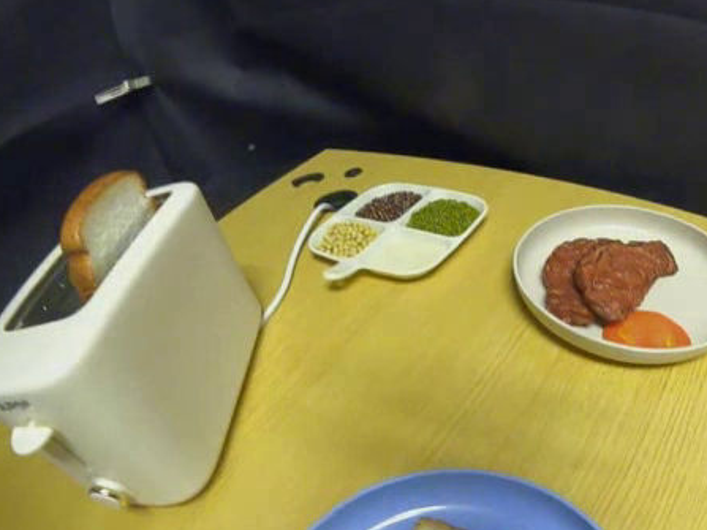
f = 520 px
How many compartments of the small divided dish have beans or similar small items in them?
Three compartments
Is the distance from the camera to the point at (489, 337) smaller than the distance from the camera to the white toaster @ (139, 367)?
no
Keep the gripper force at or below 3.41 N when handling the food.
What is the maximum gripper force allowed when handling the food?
3.41 N
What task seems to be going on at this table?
Preparing a meal
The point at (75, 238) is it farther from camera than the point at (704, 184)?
no
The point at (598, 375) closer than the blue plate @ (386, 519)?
no
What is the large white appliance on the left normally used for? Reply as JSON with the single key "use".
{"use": "toasting slices of bread"}
